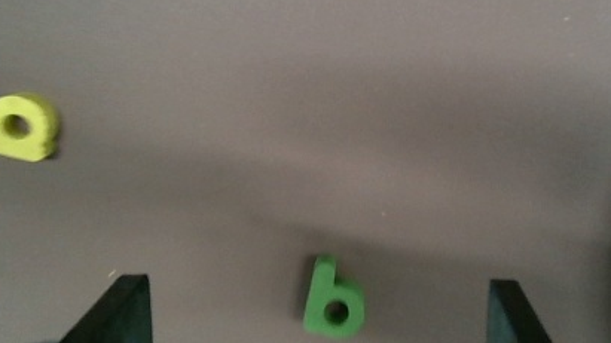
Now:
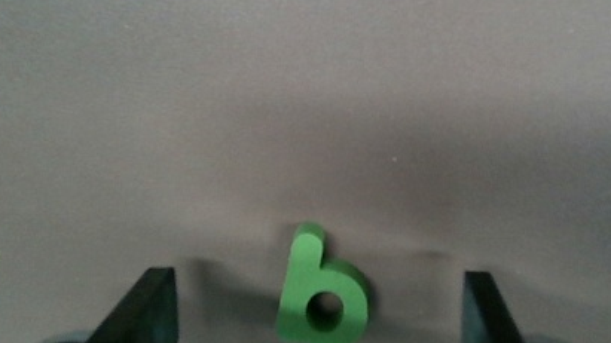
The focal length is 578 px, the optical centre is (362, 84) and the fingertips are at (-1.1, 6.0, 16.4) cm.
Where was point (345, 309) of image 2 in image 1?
[350, 313]
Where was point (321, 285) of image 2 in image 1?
[334, 296]
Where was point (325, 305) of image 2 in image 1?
[336, 307]
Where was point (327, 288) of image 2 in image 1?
[338, 298]
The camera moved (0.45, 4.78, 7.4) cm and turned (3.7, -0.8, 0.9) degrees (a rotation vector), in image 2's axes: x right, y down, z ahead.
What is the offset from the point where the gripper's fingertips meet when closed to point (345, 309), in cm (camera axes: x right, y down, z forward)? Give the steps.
In image 1: (350, 313)
Lens distortion: small
With the camera's turn undone = (350, 313) rotated by (-3.7, 0.8, -0.9) degrees = (362, 357)
Parallax in y = 357 − 309 = 48 px
Pixels from centre = 357 − 84 = 273 px
Depth = (focal length × move down − pixels from centre × move ahead) / parallax = (578 × 4.78 − 273 × 7.4) / 48 = (2762.84 − 2020.2) / 48 = 742.64 / 48 = 15.5 cm
Right of the camera = (x − centre x) × depth / focal length = (345 − 362) × 15.5 / 578 = -0.5 cm
Down from the camera = (y − centre y) × depth / focal length = (309 − 84) × 15.5 / 578 = 6.0 cm
Offset = (right, down, depth) − fingertips = (-0.5, 6.0, 15.5) − (-1.1, 6.0, 16.4) = (0.6, 0.0, -0.9) cm
Between the fingers? yes
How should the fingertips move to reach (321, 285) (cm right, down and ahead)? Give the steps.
In image 1: (334, 296)
Lens distortion: small
With the camera's turn undone = (334, 296) rotated by (-3.7, 0.8, -0.9) degrees = (345, 340)
Parallax in y = 340 − 285 = 55 px
Pixels from centre = 340 − 84 = 256 px
Depth = (focal length × move down − pixels from centre × move ahead) / parallax = (578 × 4.78 − 256 × 7.4) / 55 = (2762.84 − 1894.4) / 55 = 868.44 / 55 = 15.8 cm
Right of the camera = (x − centre x) × depth / focal length = (321 − 362) × 15.8 / 578 = -1.1 cm
Down from the camera = (y − centre y) × depth / focal length = (285 − 84) × 15.8 / 578 = 5.5 cm
Offset = (right, down, depth) − fingertips = (-1.1, 5.5, 15.8) − (-1.1, 6.0, 16.4) = (0.0, -0.5, -0.6) cm
Between the fingers? yes
